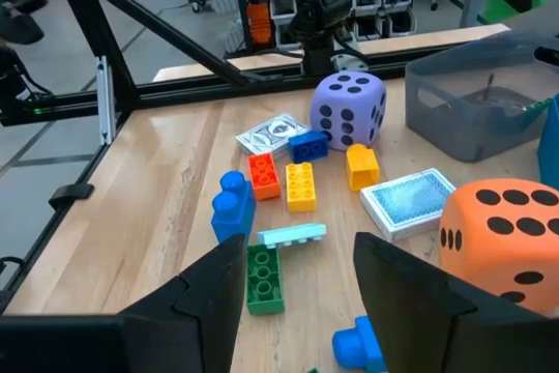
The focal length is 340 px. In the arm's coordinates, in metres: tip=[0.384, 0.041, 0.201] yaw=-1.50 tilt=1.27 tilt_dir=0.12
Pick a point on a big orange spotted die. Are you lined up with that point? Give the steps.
Big orange spotted die: pixel (508, 240)
Going straight down, the gripper lands: below the picture
Offset right in the picture ≈ 0.138 m
Offset up in the picture ≈ 0.084 m
Picture right, in the arm's axes = (cos(yaw), sin(yaw)) = (cos(-1.50), sin(-1.50)) = (0.071, -0.997)
Picture up, in the arm's axes = (-sin(yaw), cos(yaw)) = (0.997, 0.071)
Move = offset right × picture right + offset up × picture up = 0.138 × (0.071, -0.997) + 0.084 × (0.997, 0.071) = (0.094, -0.132) m
Goal = tip + move = (0.384, 0.041) + (0.094, -0.132) = (0.478, -0.091) m
Length of the move = √(0.094² + (-0.132)²) = 0.162 m
Lined up (within 0.02 m)? 0.162 ≥ 0.02, so no
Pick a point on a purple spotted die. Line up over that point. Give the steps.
Purple spotted die: pixel (349, 107)
Going straight down, the gripper lands: below the picture
Offset right in the picture ≈ 0.072 m
Offset up in the picture ≈ 0.305 m
Picture right, in the arm's axes = (cos(yaw), sin(yaw)) = (cos(-1.50), sin(-1.50)) = (0.071, -0.997)
Picture up, in the arm's axes = (-sin(yaw), cos(yaw)) = (0.997, 0.071)
Move = offset right × picture right + offset up × picture up = 0.072 × (0.071, -0.997) + 0.305 × (0.997, 0.071) = (0.309, -0.050) m
Goal = tip + move = (0.384, 0.041) + (0.309, -0.050) = (0.693, -0.009) m
Length of the move = √(0.309² + (-0.050)²) = 0.313 m
Lined up before the move (within 0.02 m)? 0.313 ≥ 0.02, so no
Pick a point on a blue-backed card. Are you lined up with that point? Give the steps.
Blue-backed card: pixel (410, 199)
Going straight down, the gripper lands: below the picture
Offset right in the picture ≈ 0.113 m
Offset up in the picture ≈ 0.195 m
Picture right, in the arm's axes = (cos(yaw), sin(yaw)) = (cos(-1.50), sin(-1.50)) = (0.071, -0.997)
Picture up, in the arm's axes = (-sin(yaw), cos(yaw)) = (0.997, 0.071)
Move = offset right × picture right + offset up × picture up = 0.113 × (0.071, -0.997) + 0.195 × (0.997, 0.071) = (0.202, -0.099) m
Goal = tip + move = (0.384, 0.041) + (0.202, -0.099) = (0.586, -0.058) m
Length of the move = √(0.202² + (-0.099)²) = 0.225 m
Lined up (within 0.02 m)? 0.225 ≥ 0.02, so no
